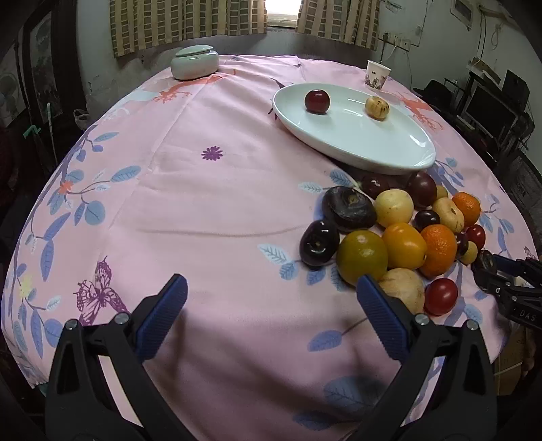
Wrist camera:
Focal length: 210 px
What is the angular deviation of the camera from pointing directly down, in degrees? 36
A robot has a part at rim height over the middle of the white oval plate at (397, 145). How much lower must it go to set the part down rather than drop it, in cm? 3
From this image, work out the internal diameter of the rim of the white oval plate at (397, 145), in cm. 24
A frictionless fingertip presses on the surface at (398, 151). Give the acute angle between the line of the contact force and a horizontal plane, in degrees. 88
